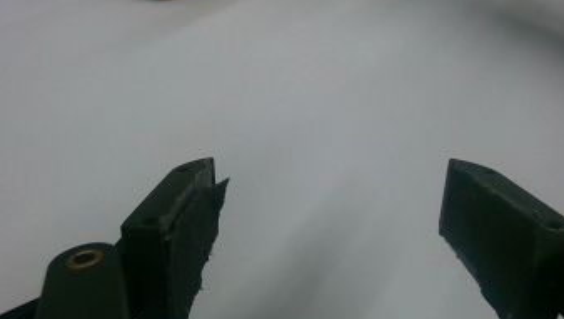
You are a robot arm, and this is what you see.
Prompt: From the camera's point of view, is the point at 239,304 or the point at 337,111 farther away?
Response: The point at 337,111.

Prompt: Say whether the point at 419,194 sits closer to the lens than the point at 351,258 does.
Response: No.

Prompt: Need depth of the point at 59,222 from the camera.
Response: 6.5 inches.

